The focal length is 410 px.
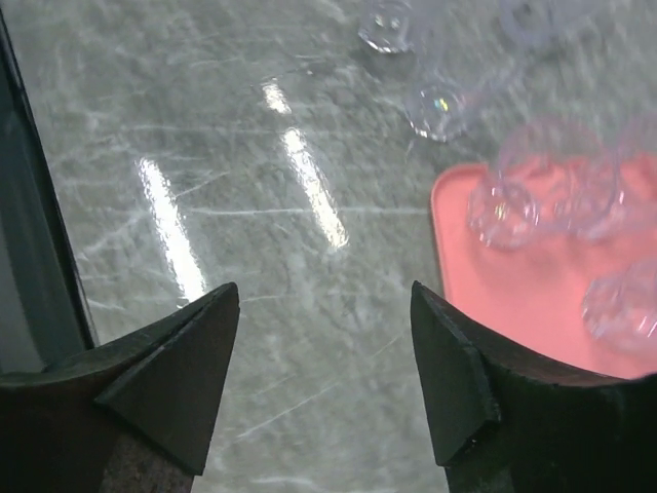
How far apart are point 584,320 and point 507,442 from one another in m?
0.335

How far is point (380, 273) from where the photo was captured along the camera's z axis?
34.8cm

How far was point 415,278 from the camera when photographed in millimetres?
348

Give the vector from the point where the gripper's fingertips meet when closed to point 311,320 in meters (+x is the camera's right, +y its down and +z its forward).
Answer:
(-0.015, 0.045, 0.188)

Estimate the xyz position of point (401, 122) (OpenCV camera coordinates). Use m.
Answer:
(0.062, -0.115, 0.381)

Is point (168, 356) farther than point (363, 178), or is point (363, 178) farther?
point (363, 178)

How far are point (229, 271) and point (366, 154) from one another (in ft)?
0.532

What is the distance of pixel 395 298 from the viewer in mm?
344

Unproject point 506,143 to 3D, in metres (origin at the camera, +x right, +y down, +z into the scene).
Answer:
(0.161, -0.096, 0.381)

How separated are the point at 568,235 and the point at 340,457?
27.3 centimetres

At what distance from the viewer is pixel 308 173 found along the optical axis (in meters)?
0.366

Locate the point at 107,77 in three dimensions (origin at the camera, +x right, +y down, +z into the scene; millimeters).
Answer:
(-219, -159, 381)

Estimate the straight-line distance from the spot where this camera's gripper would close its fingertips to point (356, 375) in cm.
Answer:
20.1

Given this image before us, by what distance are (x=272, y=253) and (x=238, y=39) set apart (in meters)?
0.219

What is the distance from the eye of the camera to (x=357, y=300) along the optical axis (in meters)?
0.342

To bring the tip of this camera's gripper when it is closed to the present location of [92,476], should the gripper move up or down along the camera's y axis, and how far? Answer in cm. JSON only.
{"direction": "down", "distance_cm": 2.1}

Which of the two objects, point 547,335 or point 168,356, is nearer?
point 168,356

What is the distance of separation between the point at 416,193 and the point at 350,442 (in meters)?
0.216

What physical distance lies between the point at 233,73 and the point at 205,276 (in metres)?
0.198

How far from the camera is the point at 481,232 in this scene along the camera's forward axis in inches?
14.04

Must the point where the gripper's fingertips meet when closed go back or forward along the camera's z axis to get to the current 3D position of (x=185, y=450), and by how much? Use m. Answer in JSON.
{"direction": "back", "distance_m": 0.050}

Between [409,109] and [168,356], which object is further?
[409,109]

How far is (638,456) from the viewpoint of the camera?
41 millimetres

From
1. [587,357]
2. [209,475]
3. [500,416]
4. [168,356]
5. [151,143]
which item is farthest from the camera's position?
[151,143]

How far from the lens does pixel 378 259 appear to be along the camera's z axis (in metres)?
0.351

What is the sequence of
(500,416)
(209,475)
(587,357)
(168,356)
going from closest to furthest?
(500,416) → (168,356) → (209,475) → (587,357)

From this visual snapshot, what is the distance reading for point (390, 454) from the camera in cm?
31.6
